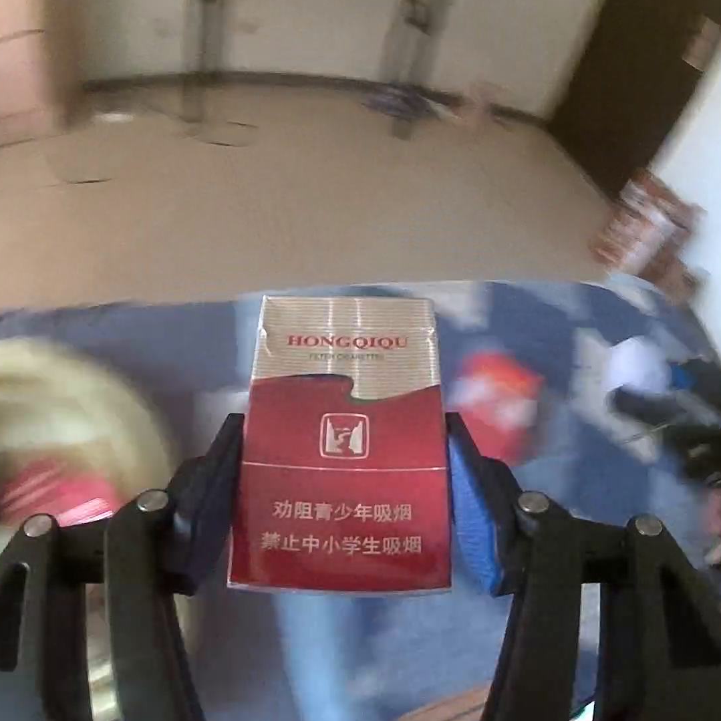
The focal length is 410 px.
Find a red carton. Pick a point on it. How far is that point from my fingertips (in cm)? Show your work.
Where the fingertips would meet: at (339, 436), depth ~ 13.1 cm
Red carton: at (343, 495), depth ~ 9.5 cm
Ahead = object depth - fingertip depth = 9.5 - 13.1 = -3.6 cm
Right of the fingertips ~ 0.1 cm
Down from the fingertips ~ 0.6 cm
Straight-line distance = sqrt(ahead**2 + right**2 + down**2) = sqrt((-3.6)**2 + 0.1**2 + 0.6**2) = 3.7 cm
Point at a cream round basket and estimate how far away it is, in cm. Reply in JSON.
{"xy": [19, 401], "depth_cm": 23.5}
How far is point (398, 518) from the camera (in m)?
0.09
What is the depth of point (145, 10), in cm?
114.9
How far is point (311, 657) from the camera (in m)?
0.21
